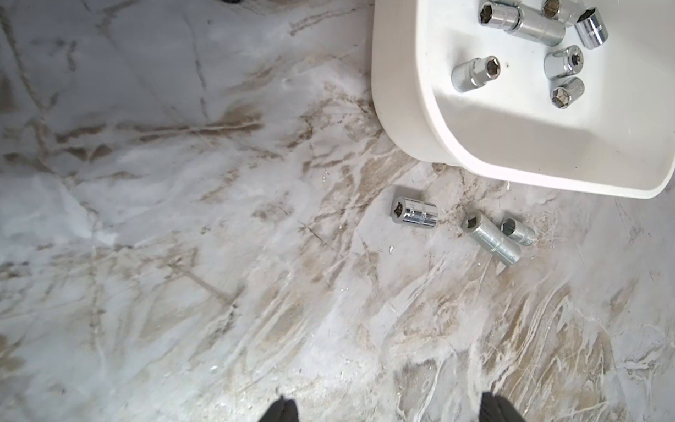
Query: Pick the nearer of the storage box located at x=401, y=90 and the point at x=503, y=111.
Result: Looking at the storage box located at x=401, y=90 and the point at x=503, y=111, the camera sits closer to the storage box located at x=401, y=90.
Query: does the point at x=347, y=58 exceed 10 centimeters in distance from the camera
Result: yes
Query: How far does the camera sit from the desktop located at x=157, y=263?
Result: The image puts the desktop located at x=157, y=263 at a depth of 17.6 centimeters.
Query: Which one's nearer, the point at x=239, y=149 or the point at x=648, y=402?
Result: Of the two, the point at x=239, y=149 and the point at x=648, y=402, the one nearest the camera is the point at x=239, y=149.
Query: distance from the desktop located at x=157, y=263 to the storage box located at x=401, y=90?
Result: The distance from the desktop located at x=157, y=263 to the storage box located at x=401, y=90 is 12.9 centimeters.
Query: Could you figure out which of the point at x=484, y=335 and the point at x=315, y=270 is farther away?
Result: Between the point at x=315, y=270 and the point at x=484, y=335, the one that lies farther from the camera is the point at x=484, y=335.
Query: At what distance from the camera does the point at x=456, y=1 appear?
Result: The camera depth at the point at x=456, y=1 is 22.6 centimeters.
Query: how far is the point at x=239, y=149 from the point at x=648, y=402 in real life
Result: Between the point at x=648, y=402 and the point at x=239, y=149, the distance is 48.1 centimeters.
